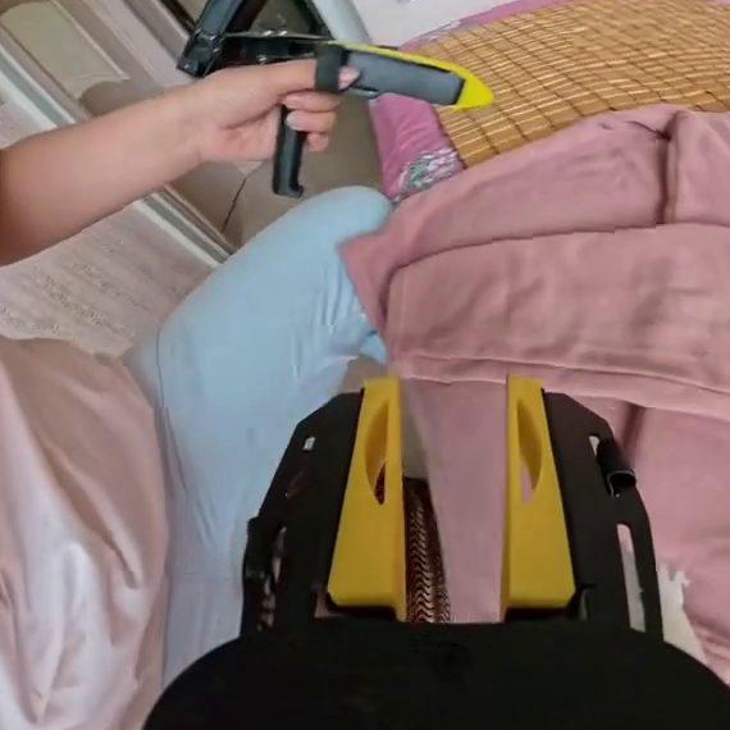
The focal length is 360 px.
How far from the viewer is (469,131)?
14.48 inches

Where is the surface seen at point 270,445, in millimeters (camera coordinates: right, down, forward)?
(-86, 70, 318)

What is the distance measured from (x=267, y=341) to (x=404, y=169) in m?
0.267

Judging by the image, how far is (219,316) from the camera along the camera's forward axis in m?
0.303

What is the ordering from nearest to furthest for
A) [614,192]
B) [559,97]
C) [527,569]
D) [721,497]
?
[527,569] < [721,497] < [614,192] < [559,97]

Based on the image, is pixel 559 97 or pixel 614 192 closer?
pixel 614 192

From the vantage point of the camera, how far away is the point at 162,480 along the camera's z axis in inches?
9.83

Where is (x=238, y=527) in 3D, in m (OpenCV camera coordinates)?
(-0.114, 0.135, 0.289)

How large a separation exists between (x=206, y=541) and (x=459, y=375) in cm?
24.1

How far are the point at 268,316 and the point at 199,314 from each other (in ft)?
0.201

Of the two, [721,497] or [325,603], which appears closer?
[325,603]

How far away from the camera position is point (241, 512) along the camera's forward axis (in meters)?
0.293

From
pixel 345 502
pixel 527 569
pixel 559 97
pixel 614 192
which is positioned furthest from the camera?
pixel 559 97

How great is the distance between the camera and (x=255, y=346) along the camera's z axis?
310 millimetres

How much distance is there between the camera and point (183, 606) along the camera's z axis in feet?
0.721

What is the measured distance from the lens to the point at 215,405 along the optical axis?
29.2cm

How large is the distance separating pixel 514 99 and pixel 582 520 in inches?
19.84

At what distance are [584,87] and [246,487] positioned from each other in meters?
0.589

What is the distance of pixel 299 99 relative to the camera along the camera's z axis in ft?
0.673

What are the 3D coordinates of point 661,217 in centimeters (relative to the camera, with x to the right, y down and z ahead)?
(23.3, -12.7, 21.2)

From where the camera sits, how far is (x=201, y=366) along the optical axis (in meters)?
0.292

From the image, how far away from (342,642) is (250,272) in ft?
1.030

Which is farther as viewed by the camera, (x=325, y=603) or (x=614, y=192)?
(x=614, y=192)
